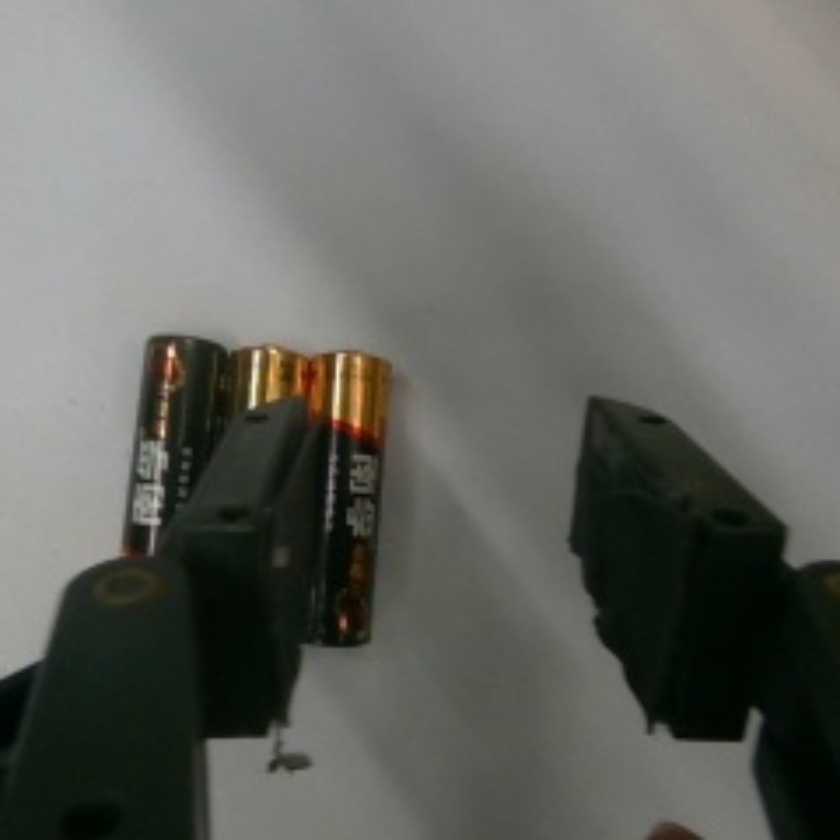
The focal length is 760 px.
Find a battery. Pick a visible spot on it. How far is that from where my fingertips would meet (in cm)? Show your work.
Where the fingertips would meet: pixel (429, 463), depth: about 11.2 cm
Battery: pixel (351, 376), depth: about 13.1 cm
Forward = object depth - fingertip depth = 13.1 - 11.2 = 1.9 cm
Right of the fingertips: about -1.2 cm
Down from the fingertips: about -1.4 cm
Total distance = sqrt(forward^2 + right^2 + down^2) = sqrt(1.9^2 + (-1.2)^2 + (-1.4)^2) = 2.6 cm
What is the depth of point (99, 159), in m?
0.14
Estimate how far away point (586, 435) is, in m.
0.11
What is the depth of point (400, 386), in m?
0.14
